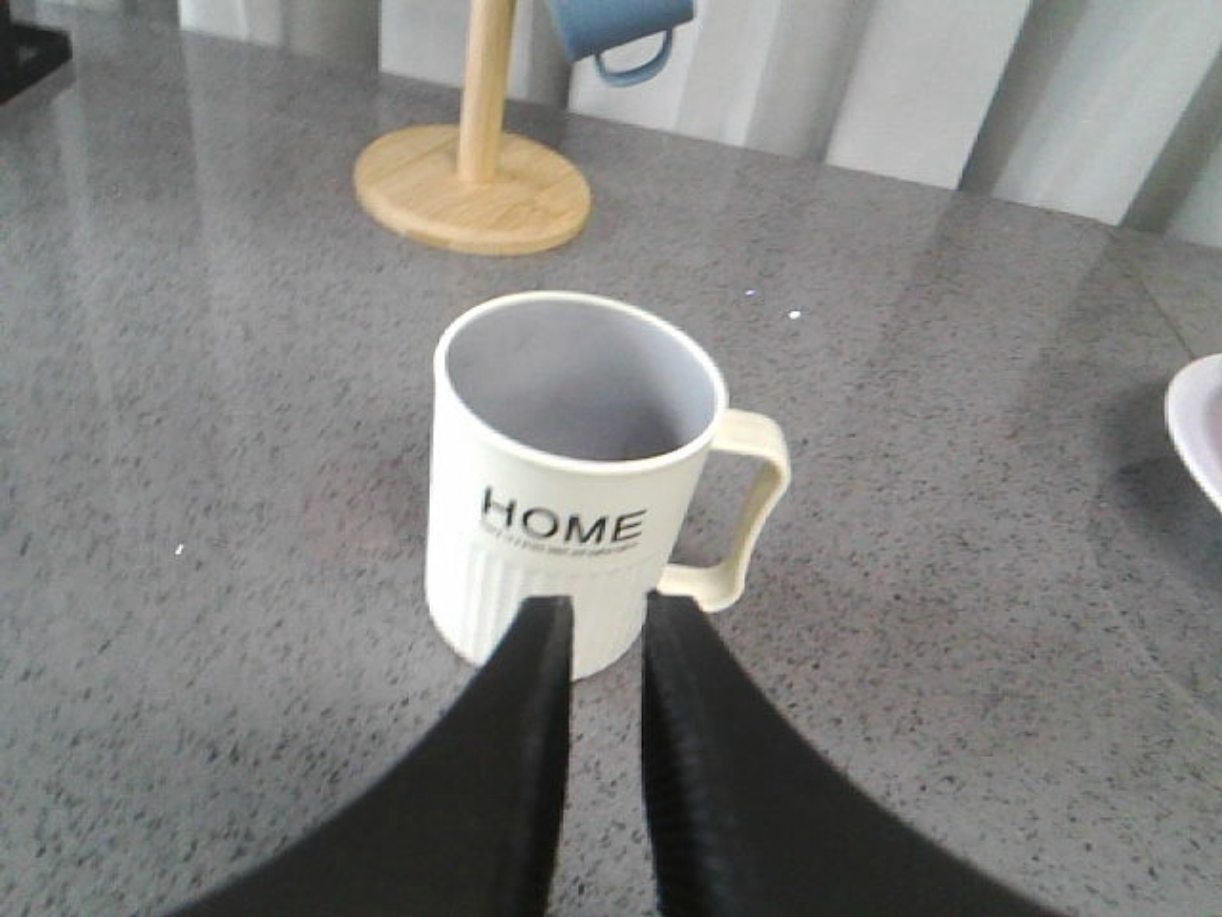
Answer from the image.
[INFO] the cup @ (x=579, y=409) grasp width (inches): 4
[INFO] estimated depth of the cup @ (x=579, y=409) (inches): 13
